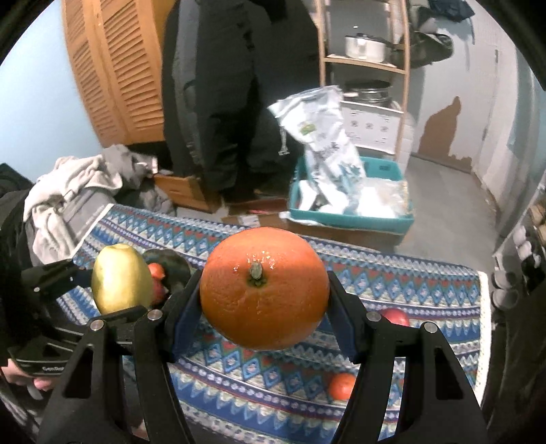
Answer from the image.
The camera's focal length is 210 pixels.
- Measure the round orange at column 264, row 290 to the patterned cloth at column 392, row 280, straight line.
A: 0.382 m
B: 1.618 m
C: 0.786 m
D: 0.185 m
- A
- Is the distance from the camera to the spot at pixel column 248, row 401 smaller than the distance from the camera to the round orange at column 264, row 290?
A: No
B: Yes
- A
- Say which is more distant from the camera: the patterned cloth at column 392, row 280 or the spot at pixel column 167, row 254.
A: the spot at pixel column 167, row 254
B: the patterned cloth at column 392, row 280
- A
- If you measured straight from the spot at pixel column 167, row 254 to the spot at pixel column 221, row 114 with a ruler, what would you get?
A: 0.794 m
B: 0.379 m
- B
